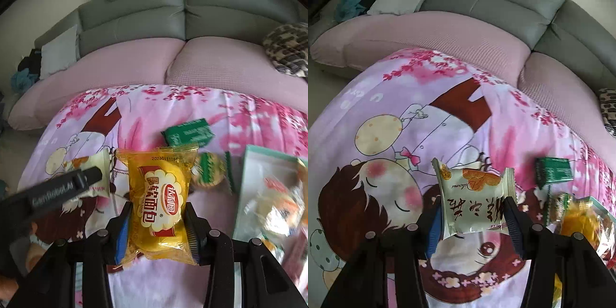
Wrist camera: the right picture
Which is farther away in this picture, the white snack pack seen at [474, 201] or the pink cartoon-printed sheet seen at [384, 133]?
The pink cartoon-printed sheet is deeper.

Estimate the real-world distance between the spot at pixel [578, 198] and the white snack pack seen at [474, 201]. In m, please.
approx 0.240 metres

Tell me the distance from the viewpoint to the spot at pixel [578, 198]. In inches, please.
It's 8.1 inches away.

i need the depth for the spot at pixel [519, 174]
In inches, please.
7.7 inches from the camera.

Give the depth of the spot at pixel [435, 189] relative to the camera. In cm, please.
16.3 centimetres.

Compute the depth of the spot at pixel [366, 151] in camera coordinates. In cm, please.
That's 15.3 centimetres.

